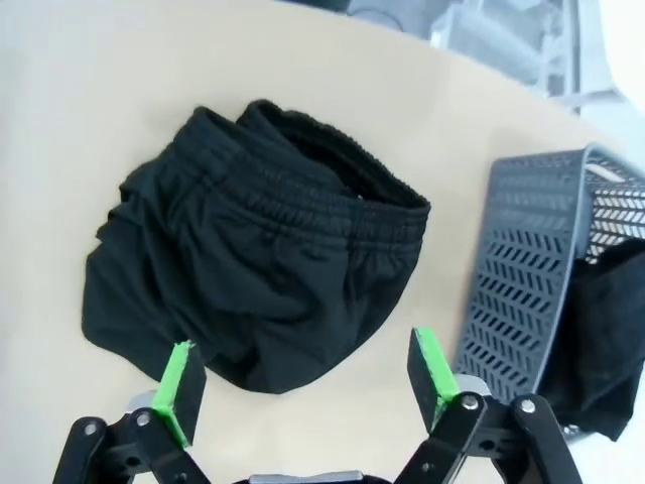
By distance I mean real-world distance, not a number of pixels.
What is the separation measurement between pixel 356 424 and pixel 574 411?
0.242 meters

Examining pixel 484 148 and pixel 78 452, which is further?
pixel 484 148

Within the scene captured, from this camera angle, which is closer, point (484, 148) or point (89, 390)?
point (89, 390)

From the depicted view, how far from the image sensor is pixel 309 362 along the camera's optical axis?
25.4 cm

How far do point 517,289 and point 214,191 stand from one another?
26.8 cm

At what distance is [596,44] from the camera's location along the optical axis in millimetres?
1312

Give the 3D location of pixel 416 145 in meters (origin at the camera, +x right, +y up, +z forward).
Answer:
(0.088, 0.098, 0.326)

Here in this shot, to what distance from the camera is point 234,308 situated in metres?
0.230

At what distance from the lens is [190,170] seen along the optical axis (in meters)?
0.215

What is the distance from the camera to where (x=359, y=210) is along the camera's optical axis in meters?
0.221

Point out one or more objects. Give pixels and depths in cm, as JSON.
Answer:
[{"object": "bottoms", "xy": [262, 252], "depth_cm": 22.2}]

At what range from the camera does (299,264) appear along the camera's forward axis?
22.2cm

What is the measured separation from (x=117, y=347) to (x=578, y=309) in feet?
1.243

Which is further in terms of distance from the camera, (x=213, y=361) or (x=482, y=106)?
(x=482, y=106)

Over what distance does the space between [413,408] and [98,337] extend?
33.0cm

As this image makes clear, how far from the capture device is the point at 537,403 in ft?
0.277

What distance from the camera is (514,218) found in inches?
12.40

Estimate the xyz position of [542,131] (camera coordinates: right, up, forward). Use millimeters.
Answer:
(264, 142, 368)
